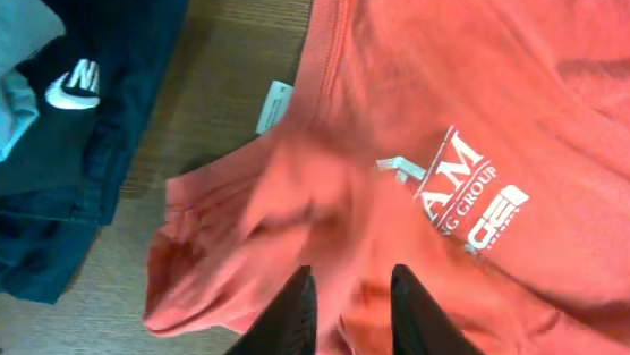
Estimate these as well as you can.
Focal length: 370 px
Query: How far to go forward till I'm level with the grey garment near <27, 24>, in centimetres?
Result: 7.3 centimetres
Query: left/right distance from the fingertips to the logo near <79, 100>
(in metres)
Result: Left: 0.127 metres
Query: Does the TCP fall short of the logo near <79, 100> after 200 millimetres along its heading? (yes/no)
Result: No
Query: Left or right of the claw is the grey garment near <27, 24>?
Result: Left
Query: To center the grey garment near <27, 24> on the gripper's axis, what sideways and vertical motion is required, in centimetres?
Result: Left: 12.3 centimetres, up: 5.5 centimetres
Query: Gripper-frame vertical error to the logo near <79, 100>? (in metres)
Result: Up: 0.020 metres
